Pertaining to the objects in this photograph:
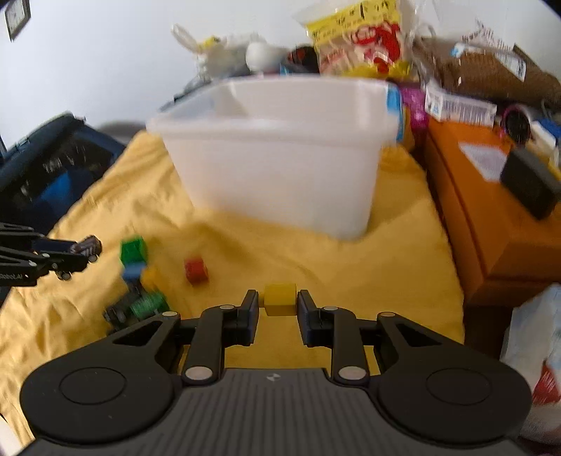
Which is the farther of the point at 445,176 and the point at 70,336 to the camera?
the point at 445,176

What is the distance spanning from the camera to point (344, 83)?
0.300 m

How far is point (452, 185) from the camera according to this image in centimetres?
27.5

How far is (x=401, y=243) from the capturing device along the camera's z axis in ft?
0.862

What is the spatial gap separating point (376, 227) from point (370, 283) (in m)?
0.078

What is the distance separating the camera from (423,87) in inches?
15.77

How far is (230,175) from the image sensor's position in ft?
0.917

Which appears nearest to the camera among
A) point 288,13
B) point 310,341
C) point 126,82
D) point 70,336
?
point 310,341

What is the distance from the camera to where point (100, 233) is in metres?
0.338

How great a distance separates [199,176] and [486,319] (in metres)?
0.360

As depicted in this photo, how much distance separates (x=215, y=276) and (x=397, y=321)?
218mm

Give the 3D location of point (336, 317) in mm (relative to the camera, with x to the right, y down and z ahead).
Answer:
(22, 30, 90)

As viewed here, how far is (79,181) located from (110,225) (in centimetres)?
48.7

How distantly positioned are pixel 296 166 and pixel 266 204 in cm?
7.1

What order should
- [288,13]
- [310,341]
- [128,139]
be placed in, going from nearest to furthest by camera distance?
1. [310,341]
2. [288,13]
3. [128,139]

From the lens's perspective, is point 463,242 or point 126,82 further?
point 126,82

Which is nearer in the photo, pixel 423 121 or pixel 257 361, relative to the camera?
pixel 257 361

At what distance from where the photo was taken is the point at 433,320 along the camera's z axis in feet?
0.633

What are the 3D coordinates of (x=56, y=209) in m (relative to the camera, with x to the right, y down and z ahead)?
(-0.614, -0.066, 0.540)

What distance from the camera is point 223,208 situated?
33.4cm

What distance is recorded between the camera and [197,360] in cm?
6.1

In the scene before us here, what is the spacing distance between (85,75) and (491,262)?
1348 mm

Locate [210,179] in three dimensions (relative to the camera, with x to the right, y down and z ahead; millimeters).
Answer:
(-78, -64, 300)
